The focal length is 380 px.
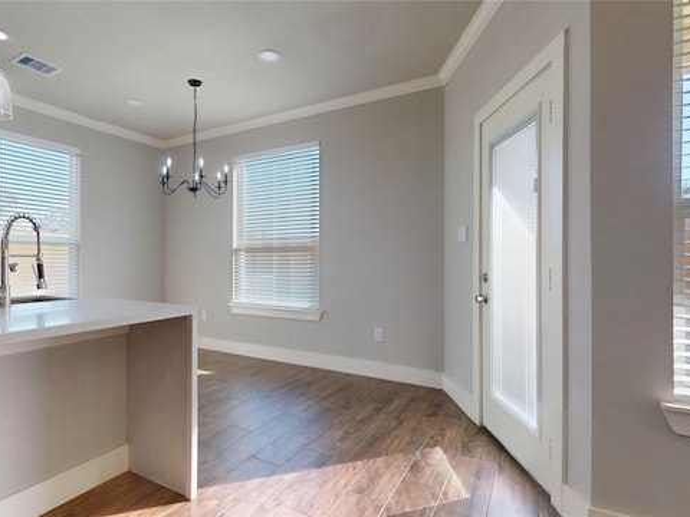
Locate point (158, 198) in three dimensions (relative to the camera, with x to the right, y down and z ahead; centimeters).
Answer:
(-255, -81, 489)

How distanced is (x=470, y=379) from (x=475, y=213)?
119 centimetres

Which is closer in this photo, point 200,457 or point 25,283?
point 200,457

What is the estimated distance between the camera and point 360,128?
12.4 feet

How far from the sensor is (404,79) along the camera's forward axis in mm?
3453

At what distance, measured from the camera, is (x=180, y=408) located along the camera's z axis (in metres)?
1.74

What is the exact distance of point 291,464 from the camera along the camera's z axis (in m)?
2.07

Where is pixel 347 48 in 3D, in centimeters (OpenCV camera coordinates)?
(0, -161, 289)

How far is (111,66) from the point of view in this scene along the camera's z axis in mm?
2951

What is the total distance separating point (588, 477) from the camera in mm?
1625

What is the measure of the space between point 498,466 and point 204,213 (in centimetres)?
400

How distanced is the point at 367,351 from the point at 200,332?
7.46 ft

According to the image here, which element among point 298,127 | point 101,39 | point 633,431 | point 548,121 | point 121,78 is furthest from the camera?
point 298,127

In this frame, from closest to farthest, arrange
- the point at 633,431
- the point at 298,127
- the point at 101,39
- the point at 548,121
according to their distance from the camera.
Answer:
the point at 633,431, the point at 548,121, the point at 101,39, the point at 298,127

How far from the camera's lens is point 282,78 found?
330 cm

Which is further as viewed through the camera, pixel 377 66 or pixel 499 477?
pixel 377 66

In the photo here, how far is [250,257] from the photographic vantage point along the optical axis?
4374 mm

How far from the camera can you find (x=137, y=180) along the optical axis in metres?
4.62

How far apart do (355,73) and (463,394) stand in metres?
2.77

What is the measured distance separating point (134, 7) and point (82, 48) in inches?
30.1

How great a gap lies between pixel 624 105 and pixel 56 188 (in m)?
4.79

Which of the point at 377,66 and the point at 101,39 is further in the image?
the point at 377,66

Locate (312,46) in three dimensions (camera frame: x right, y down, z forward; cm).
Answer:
(-26, -161, 284)
